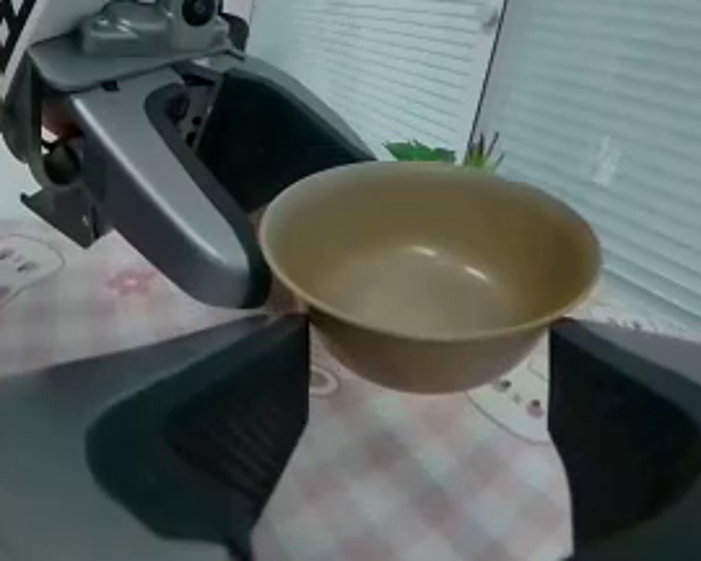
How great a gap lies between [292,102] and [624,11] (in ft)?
1.343

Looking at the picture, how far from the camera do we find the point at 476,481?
0.742 feet

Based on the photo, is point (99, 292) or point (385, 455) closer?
point (385, 455)

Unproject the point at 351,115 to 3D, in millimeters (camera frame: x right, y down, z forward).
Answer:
(-5, -331, 754)

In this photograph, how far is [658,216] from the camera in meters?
0.345

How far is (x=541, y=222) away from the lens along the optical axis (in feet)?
0.364

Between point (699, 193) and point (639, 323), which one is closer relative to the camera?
point (699, 193)

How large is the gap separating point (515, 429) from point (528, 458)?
0.074 ft

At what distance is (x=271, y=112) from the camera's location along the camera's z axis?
17.9 centimetres

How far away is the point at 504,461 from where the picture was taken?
238 millimetres

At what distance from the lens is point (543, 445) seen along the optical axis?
0.246m

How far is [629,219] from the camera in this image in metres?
0.374

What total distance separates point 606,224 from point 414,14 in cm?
47.1

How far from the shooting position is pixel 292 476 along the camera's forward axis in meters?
0.222

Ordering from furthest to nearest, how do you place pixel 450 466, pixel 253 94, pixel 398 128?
pixel 398 128
pixel 450 466
pixel 253 94

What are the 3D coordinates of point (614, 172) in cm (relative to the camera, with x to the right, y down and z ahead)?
(30.0, -10.5, 37.3)

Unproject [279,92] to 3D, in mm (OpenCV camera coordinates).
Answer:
(-37, -86, 172)

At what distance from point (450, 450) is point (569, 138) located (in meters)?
0.375

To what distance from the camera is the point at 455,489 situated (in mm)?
222

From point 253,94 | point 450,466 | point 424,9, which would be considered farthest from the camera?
point 424,9

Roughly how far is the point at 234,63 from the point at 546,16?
42.6 cm

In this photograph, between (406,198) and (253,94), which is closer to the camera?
(406,198)

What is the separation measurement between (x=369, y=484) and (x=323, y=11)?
0.927 metres
